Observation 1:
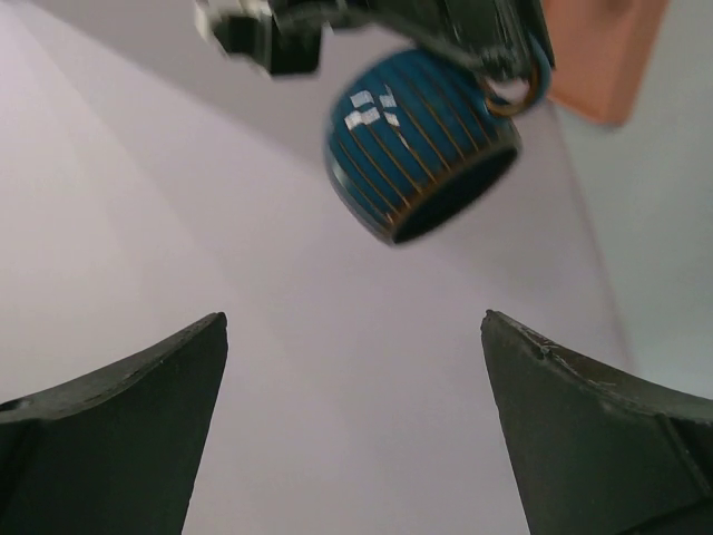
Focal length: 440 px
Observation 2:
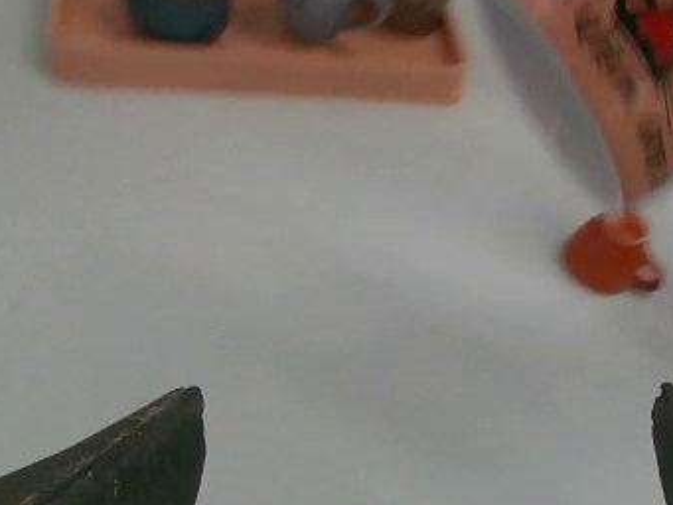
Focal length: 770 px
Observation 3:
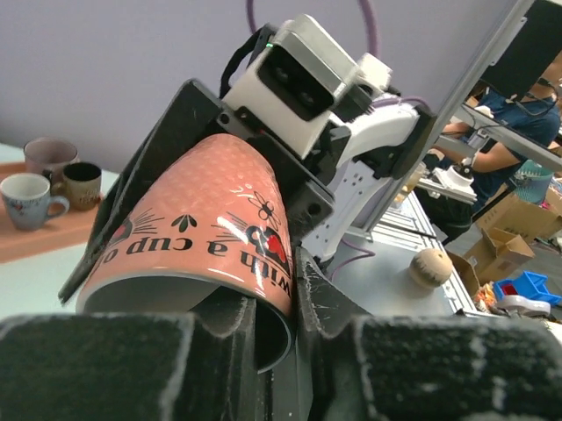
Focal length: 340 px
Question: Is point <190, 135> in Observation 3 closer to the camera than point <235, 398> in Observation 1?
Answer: Yes

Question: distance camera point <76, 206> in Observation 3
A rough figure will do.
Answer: 690 millimeters

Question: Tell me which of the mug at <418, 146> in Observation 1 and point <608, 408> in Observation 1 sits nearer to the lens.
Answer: Point <608, 408> in Observation 1

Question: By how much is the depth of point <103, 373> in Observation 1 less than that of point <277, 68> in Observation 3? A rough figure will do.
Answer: 92 millimeters

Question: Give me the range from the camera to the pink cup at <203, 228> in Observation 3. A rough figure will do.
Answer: 104 millimeters

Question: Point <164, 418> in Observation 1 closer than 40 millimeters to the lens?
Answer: No

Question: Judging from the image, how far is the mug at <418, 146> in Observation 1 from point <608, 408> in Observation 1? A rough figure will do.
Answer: 126 millimeters

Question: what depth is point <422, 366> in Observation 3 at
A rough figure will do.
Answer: 31 millimeters

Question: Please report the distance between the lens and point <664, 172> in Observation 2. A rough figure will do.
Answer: 180 millimeters

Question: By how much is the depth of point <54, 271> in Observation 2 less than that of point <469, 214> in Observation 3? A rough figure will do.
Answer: 1108 millimeters

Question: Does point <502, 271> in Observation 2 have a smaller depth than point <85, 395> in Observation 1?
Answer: No

